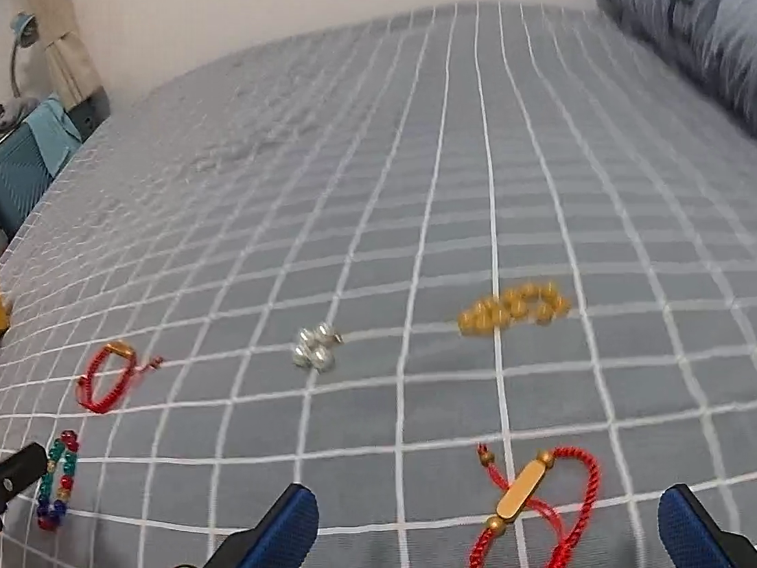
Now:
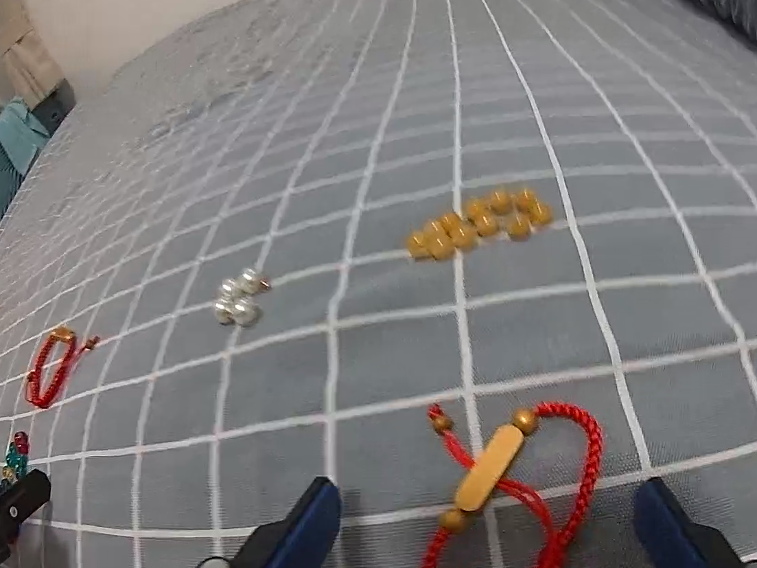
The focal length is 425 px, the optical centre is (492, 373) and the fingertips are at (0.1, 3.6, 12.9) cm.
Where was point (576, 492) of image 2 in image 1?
[580, 509]
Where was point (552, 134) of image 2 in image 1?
[570, 231]
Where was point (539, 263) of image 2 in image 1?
[558, 344]
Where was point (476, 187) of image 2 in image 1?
[511, 278]
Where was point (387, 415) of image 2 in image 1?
[443, 450]
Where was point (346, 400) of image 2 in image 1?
[411, 437]
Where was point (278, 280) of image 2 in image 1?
[347, 336]
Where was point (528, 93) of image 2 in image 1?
[551, 187]
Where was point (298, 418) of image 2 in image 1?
[371, 447]
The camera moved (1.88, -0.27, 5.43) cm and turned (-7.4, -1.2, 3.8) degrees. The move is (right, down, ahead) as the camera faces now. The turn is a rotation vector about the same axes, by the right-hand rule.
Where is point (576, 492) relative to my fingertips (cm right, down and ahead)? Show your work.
In image 1: (580, 509)
Lens distortion: too large to triangulate
Depth: about 12.1 cm
Right of the camera: about 2.5 cm
Down from the camera: about 3.5 cm
Offset = (right, down, depth) - fingertips = (2.5, 3.5, 12.1) - (0.1, 3.6, 12.9) = (2.4, -0.1, -0.8) cm
Between the fingers? maybe
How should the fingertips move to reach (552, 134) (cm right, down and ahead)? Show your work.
In image 1: (570, 231)
Lens distortion: too large to triangulate
Depth: about 21.1 cm
Right of the camera: about 3.3 cm
Down from the camera: about -13.5 cm
Offset = (right, down, depth) - fingertips = (3.3, -13.5, 21.1) - (0.1, 3.6, 12.9) = (3.2, -17.1, 8.2) cm
Between the fingers? no
